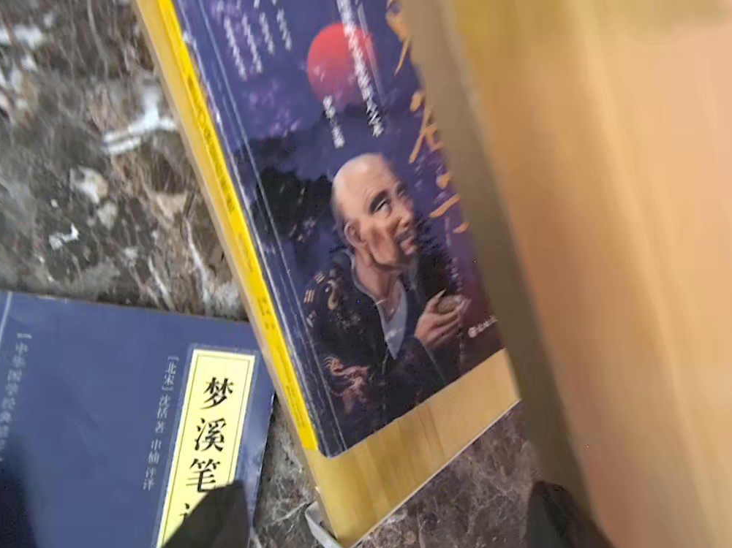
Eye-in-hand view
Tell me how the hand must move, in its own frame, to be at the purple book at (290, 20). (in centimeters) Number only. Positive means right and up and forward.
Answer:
[-3.8, +6.8, +17.1]
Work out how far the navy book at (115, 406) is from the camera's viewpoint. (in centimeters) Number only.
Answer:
22.4
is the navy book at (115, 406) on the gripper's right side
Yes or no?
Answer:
No.
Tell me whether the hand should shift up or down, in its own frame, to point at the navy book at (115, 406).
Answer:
down
